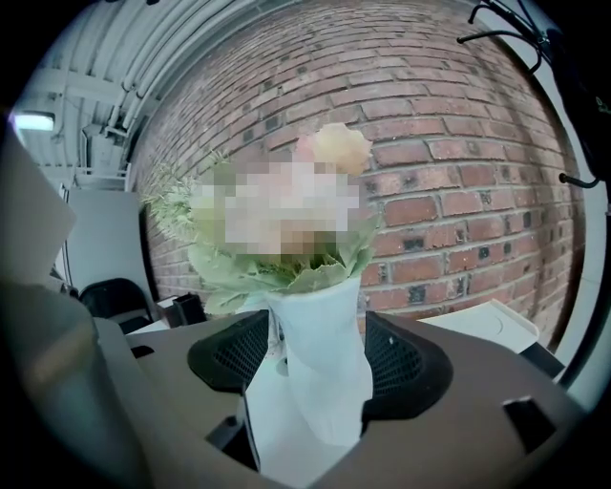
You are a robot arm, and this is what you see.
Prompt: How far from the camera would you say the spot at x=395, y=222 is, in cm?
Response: 25.6 cm

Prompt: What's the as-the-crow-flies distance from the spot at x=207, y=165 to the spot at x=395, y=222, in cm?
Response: 58.2 cm

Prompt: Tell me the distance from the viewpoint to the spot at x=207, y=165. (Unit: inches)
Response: 15.7 in

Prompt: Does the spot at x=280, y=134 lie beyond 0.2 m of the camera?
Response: yes

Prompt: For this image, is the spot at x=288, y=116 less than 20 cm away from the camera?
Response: no

